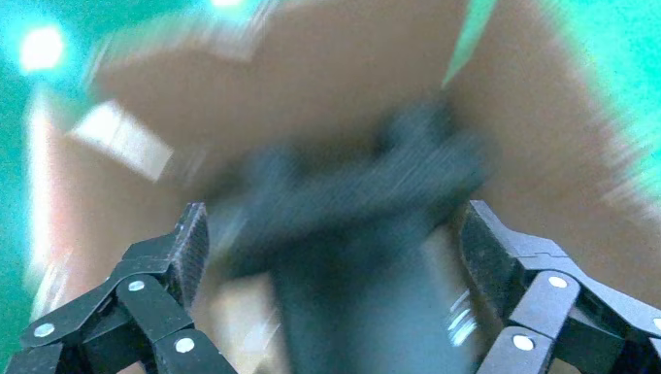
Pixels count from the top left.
Operator: Depth reading at point (44, 0), in millimetres? Roughly is fine. Say it as you would aloud.
Robot: Four hundred seventy-six millimetres.
Operator: What depth does the camera see point (46, 58) at, in millimetres? Roughly is fine. Say it as you would aloud.
Robot: Four hundred fifty-seven millimetres.
Operator: How much further away from here is point (30, 28) than point (32, 312), in millimetres? Roughly is fine. Say it as you would aloud.
Robot: Seventy-nine millimetres.
Operator: how far is point (19, 319) from point (30, 28) in real life
(Unit: millimetres) Roughly is fine. Say it as you would aloud.
Robot: Three hundred twenty-three millimetres.
Operator: Let me know the depth of point (65, 88). (Unit: millimetres) Roughly is fine. Say it as you would aloud.
Robot: Four hundred forty-eight millimetres.
Operator: What's the z-distance of point (19, 319) from the camera, in millimetres? Roughly is fine. Say it as you would aloud.
Robot: Three hundred eighty-six millimetres.
